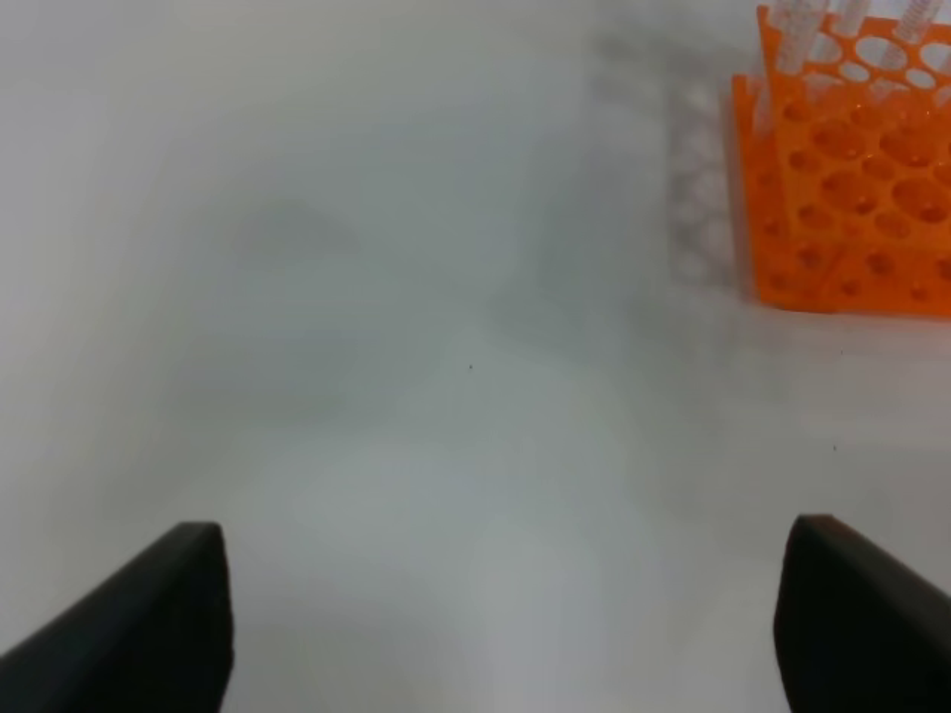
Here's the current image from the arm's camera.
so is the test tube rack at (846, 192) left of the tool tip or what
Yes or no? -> No
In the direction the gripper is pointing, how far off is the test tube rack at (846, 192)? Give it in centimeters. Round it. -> 35 cm
